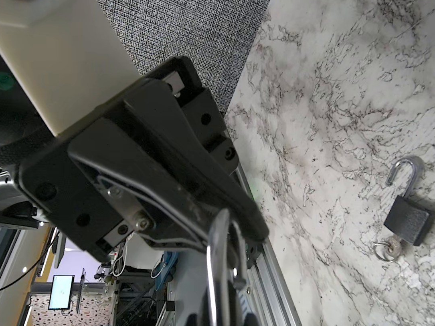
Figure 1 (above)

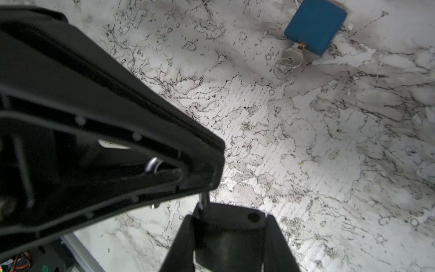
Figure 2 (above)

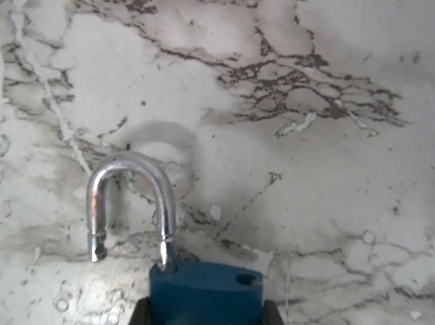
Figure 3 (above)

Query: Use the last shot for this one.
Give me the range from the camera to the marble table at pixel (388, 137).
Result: 103mm
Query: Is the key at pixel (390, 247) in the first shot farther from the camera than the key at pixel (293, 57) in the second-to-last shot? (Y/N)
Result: Y
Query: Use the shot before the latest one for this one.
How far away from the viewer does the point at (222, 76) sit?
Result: 198mm
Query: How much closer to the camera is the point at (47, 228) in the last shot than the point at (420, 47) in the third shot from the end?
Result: 132mm
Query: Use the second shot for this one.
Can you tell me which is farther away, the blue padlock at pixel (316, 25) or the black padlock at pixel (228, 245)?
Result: the blue padlock
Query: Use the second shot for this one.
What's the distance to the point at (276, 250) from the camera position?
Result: 74mm
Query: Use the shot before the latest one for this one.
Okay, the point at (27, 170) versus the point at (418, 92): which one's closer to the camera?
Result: the point at (27, 170)
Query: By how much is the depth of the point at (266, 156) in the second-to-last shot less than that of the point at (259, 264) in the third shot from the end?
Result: 234mm
